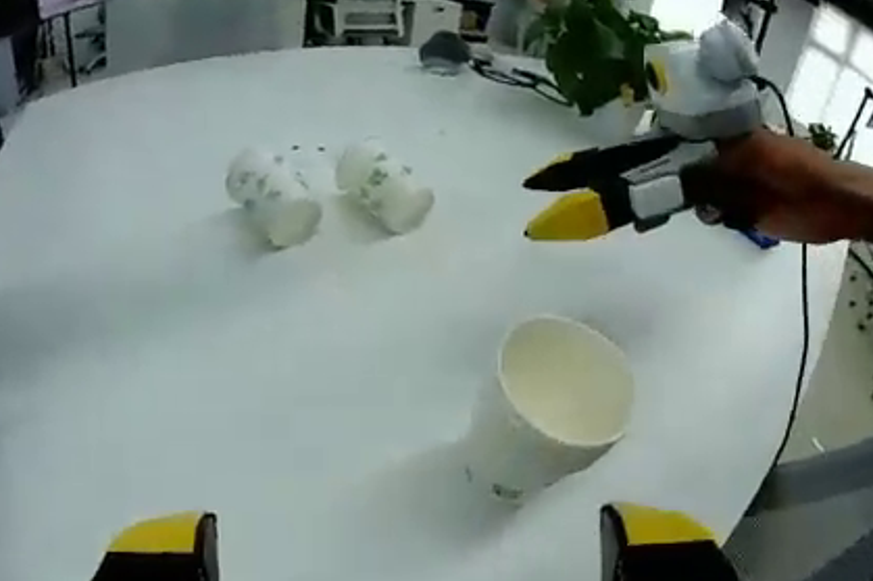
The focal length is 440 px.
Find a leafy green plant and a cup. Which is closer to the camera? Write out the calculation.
Leafy green plant: at (594, 40), depth ≈ 60.6 cm
Cup: at (276, 196), depth ≈ 35.9 cm
Compare the depths: 35.9 < 60.6
Answer: cup
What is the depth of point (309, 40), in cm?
262.9
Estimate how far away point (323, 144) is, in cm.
55.5
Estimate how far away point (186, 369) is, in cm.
28.8
